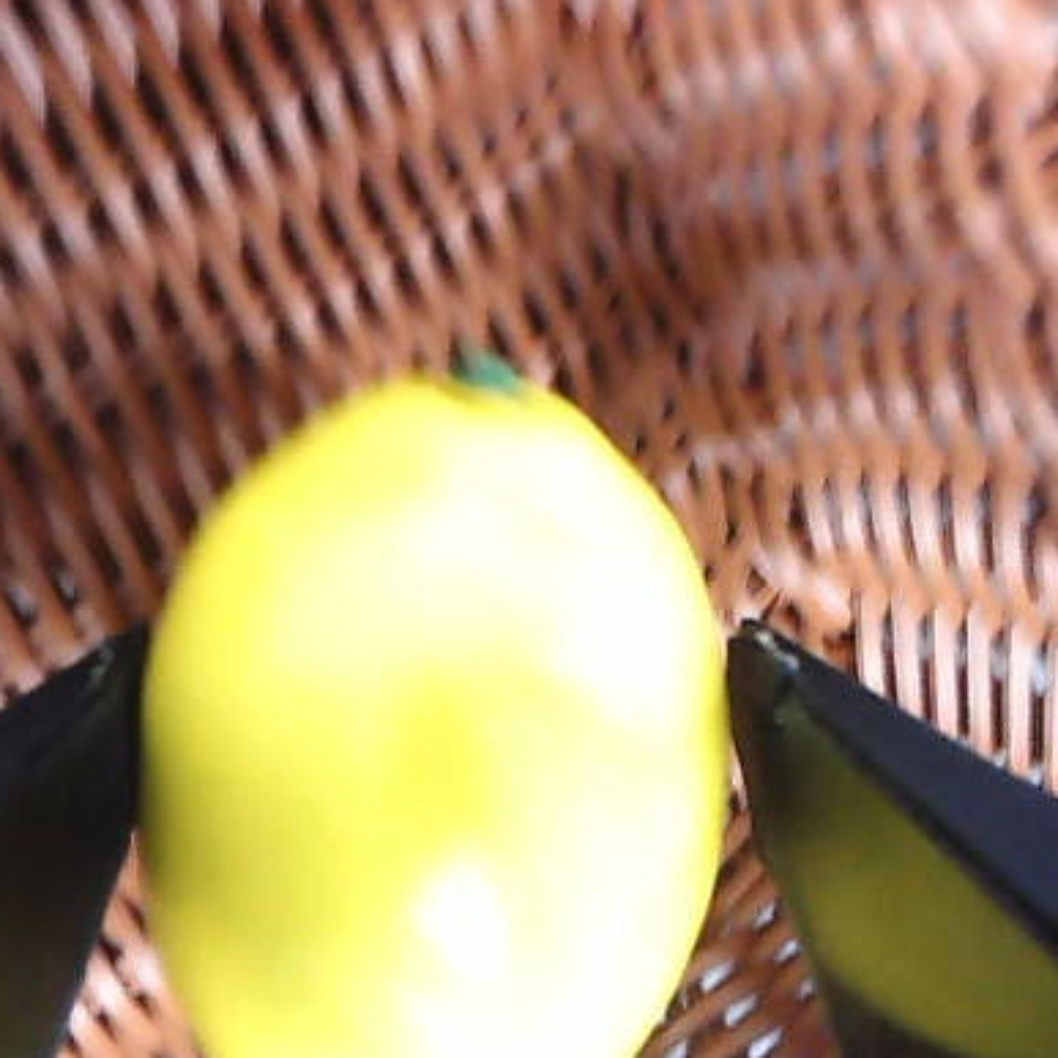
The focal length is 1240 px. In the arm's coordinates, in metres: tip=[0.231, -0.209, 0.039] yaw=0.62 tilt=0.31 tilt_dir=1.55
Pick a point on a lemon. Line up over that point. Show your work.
Lemon: at (438, 725)
Going straight down, the gripper lands at: (443, 665)
Error right in the image ≈ -0.006 m
Error up in the image ≈ 0.004 m
Image right, in the arm's axes = (cos(yaw), sin(yaw)) = (cos(0.62), sin(0.62)) = (0.814, 0.581)
Image up, in the arm's axes = (-sin(yaw), cos(yaw)) = (-0.581, 0.814)
Move = error right × image right + error up × image up = -0.006 × (0.814, 0.581) + 0.004 × (-0.581, 0.814) = (-0.007, 0.000) m
Target = tip + move = (0.231, -0.209) + (-0.007, 0.000) = (0.224, -0.209) m
Length of the move = √((-0.007)² + 0.000²) = 0.007 m
Lined up to begin with (within 0.02 m)? 0.007 < 0.02, so yes
